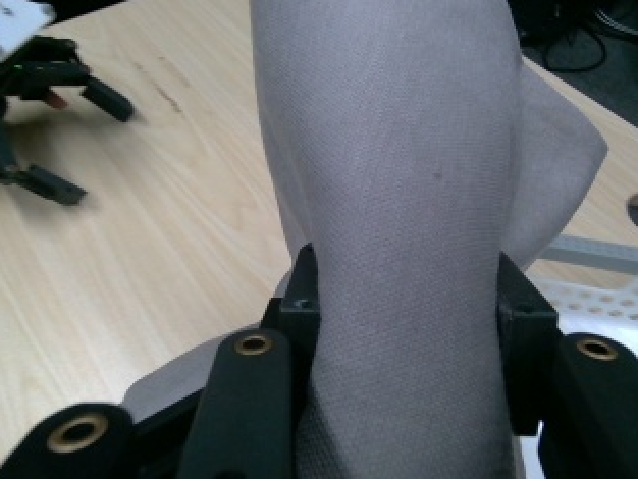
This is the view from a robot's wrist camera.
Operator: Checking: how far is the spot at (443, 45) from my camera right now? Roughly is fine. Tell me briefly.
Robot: It's about 0.08 m away.
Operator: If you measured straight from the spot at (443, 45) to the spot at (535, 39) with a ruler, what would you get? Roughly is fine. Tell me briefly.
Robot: It comes to 1.80 m.
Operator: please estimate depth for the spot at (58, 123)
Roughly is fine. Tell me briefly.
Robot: I'd say 0.42 m.
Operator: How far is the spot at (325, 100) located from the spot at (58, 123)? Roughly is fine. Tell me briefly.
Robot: They're about 0.42 m apart.
